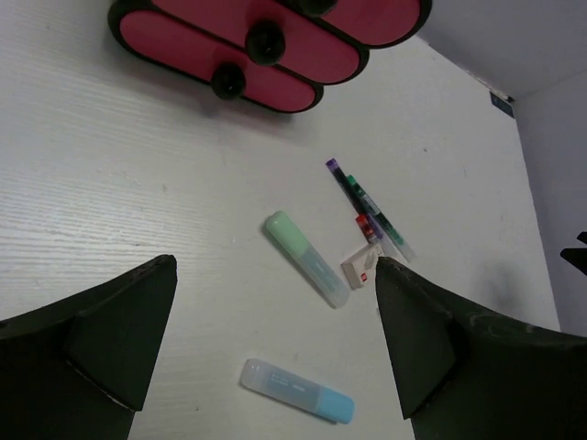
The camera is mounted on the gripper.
What's the minimum gripper opening that fits around the round black knob at (x=229, y=82)? Tell me briefly.
About 29 mm, judging by the image.
